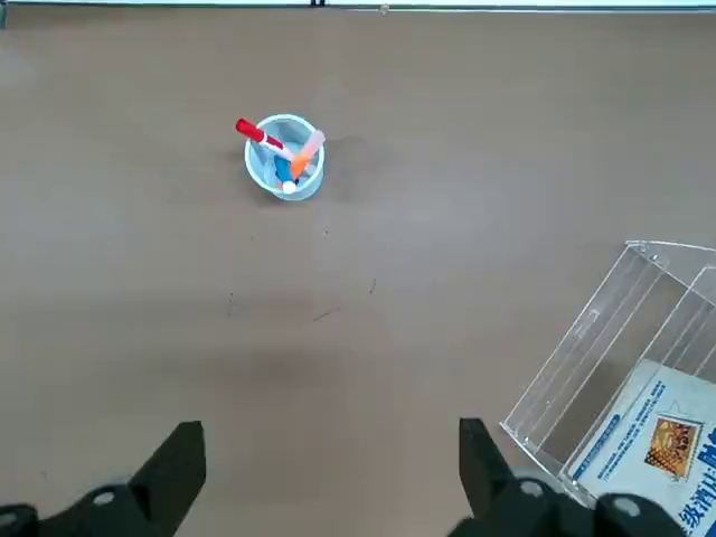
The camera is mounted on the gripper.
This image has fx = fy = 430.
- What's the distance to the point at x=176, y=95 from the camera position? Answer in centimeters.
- around 58.4 cm
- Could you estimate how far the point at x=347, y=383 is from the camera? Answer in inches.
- around 23.7 in
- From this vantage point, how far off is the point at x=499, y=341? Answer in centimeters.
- around 60.2 cm
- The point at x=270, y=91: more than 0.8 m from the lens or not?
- no
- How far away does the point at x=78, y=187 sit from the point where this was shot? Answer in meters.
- around 0.586 m
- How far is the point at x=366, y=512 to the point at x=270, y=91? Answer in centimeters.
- around 60.1 cm
